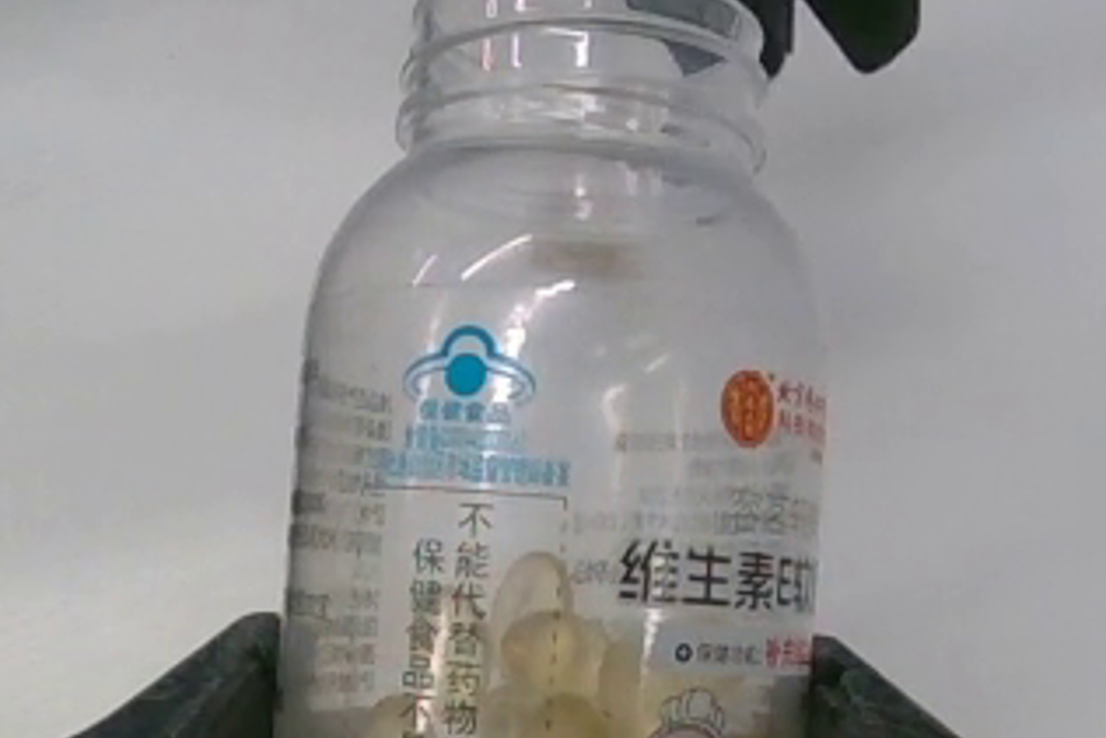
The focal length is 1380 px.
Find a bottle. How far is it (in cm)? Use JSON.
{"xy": [544, 655], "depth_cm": 11.0}
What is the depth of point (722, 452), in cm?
11.5
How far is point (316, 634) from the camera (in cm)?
11.9
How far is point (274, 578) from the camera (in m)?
0.44
